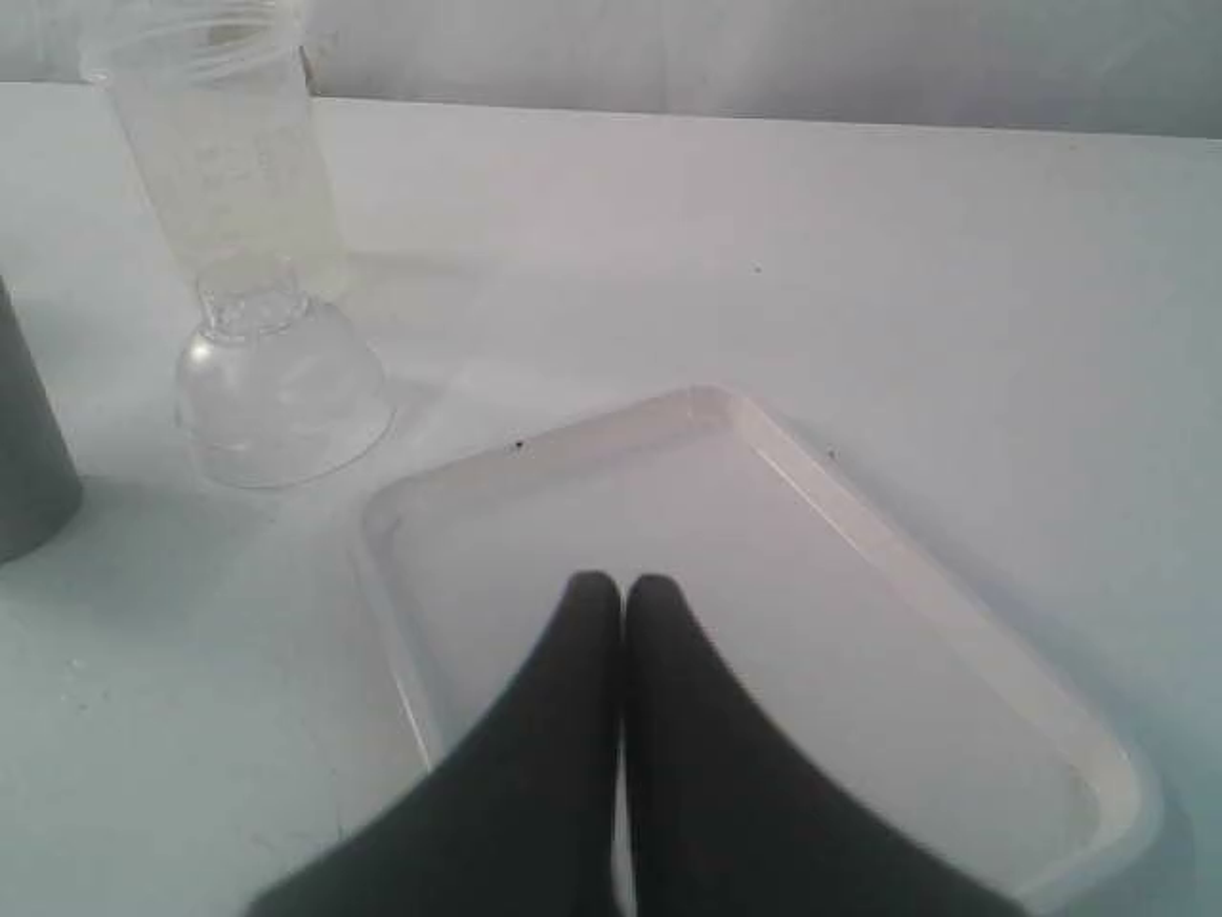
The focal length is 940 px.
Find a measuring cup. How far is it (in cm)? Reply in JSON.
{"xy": [201, 75], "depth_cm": 42.7}
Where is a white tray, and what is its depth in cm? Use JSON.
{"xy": [902, 686], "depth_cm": 29.8}
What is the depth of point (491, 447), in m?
0.396
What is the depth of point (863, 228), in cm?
57.0
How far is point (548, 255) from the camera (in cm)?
56.6
